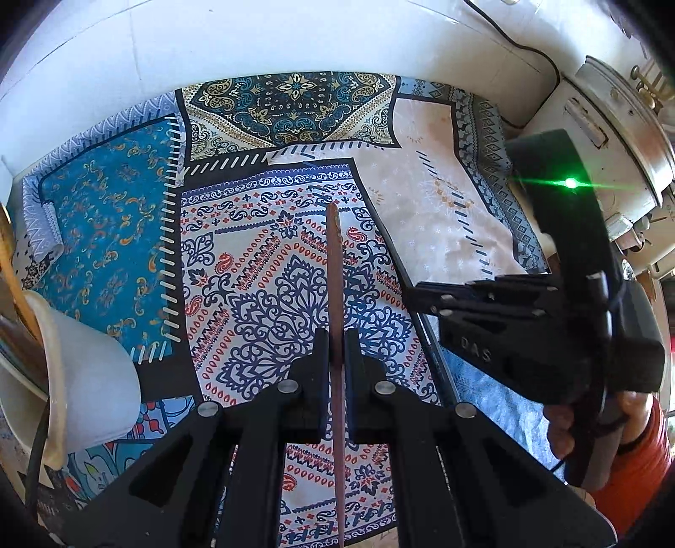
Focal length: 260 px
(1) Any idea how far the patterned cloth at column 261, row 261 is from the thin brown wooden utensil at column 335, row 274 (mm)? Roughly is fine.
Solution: around 78 mm
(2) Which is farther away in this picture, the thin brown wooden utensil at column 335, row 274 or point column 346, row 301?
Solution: point column 346, row 301
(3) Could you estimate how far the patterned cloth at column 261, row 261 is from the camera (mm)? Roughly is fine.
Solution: around 186 mm
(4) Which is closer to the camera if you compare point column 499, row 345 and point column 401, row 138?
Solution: point column 499, row 345
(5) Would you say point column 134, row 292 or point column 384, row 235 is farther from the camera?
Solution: point column 384, row 235
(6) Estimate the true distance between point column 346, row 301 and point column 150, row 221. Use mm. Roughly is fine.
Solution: around 182 mm
